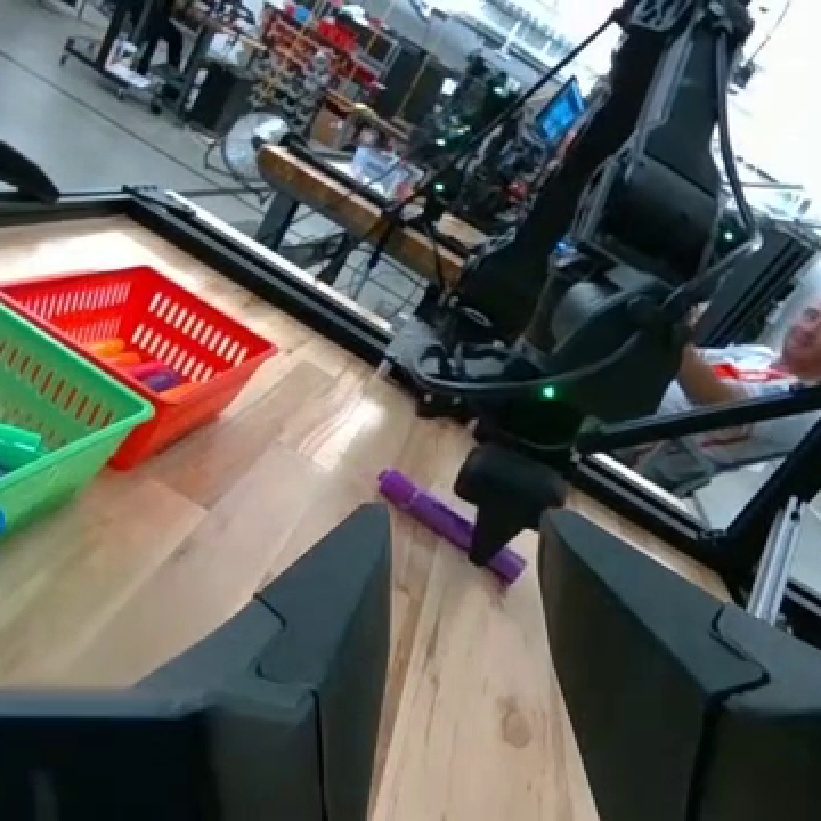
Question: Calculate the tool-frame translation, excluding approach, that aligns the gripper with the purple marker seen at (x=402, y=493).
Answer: Move the gripper 17 millimeters to the left and 174 millimeters down.

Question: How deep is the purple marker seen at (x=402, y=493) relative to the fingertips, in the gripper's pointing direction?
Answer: Roughly 378 millimeters.

